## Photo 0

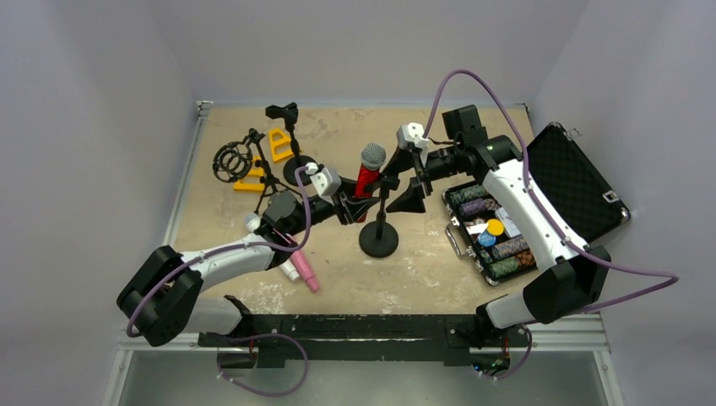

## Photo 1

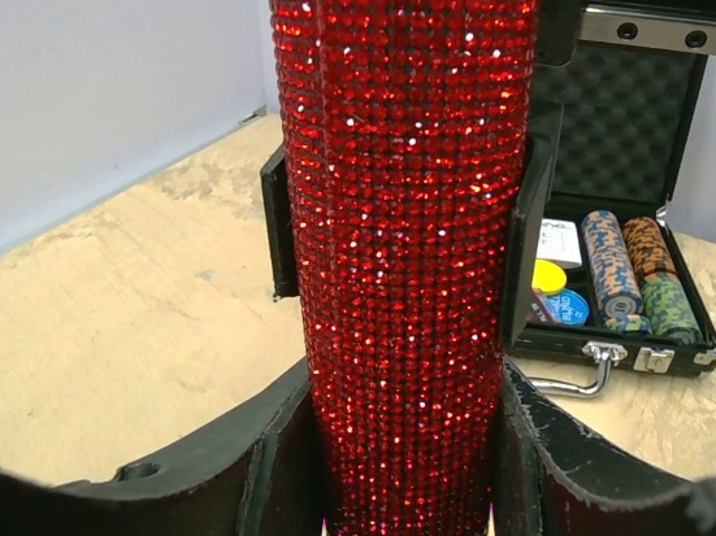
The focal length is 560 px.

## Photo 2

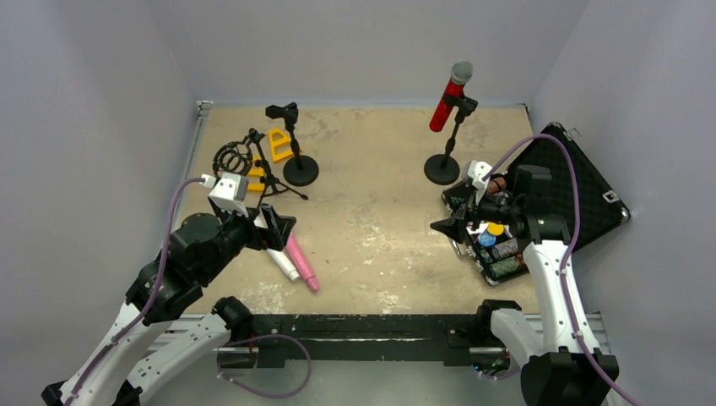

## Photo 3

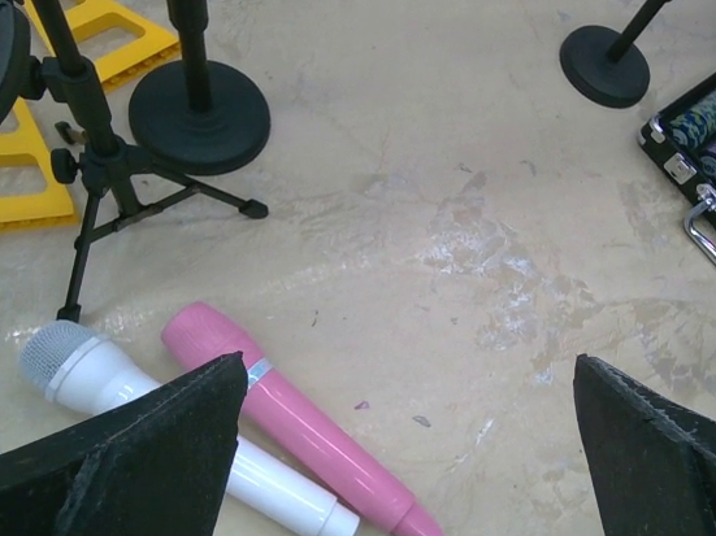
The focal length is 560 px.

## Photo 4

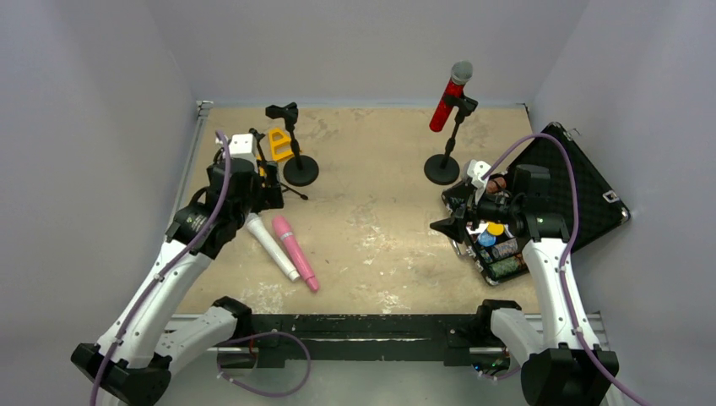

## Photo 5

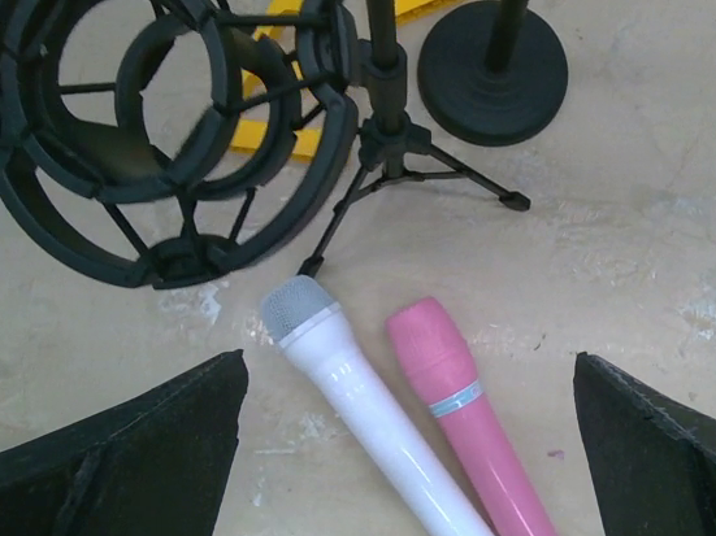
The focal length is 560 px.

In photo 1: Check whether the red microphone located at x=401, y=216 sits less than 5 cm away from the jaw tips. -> no
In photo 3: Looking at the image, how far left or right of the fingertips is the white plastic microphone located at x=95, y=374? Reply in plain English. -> Approximately 20 cm left.
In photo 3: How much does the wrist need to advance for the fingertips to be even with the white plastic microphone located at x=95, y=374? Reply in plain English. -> It's 10 cm.
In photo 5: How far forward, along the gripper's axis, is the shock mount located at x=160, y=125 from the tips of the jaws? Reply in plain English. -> 26 cm along the approach axis.
